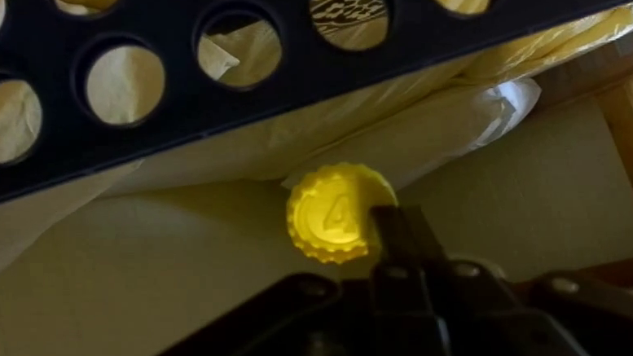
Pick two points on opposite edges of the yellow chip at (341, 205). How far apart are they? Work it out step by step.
Real size ≈ 3.1 cm
Edge pixels: (319, 262), (358, 164)
Apparent size = √((358 - 319)² + (262 - 164)²) = 105 px
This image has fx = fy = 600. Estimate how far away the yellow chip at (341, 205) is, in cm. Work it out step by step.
Depth = focal length · real size / apparent size = 600 · 3.1 / 105 = 17.7 cm
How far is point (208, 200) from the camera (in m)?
1.619
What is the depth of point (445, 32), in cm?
17.6
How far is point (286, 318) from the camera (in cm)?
11.0
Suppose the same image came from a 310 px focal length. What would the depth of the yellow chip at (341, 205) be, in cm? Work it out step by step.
Depth = focal length · real size / apparent size = 310 · 3.1 / 105 = 9.2 cm
